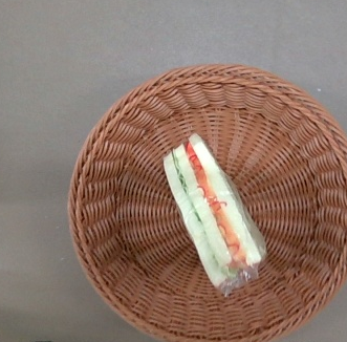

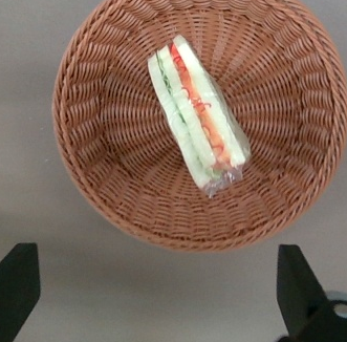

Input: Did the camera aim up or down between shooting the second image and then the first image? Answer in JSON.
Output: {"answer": "up"}
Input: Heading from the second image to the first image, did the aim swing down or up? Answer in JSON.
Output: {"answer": "up"}
